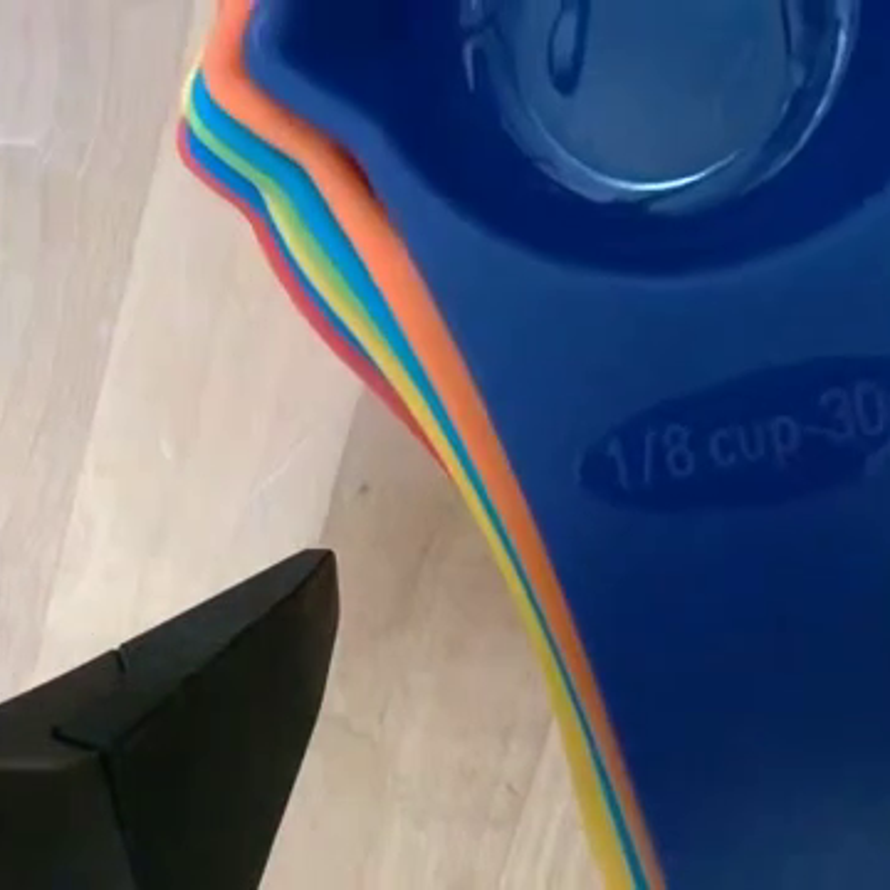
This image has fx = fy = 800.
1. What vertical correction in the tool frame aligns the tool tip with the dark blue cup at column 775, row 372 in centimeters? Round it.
Around 4 centimetres up, I think.
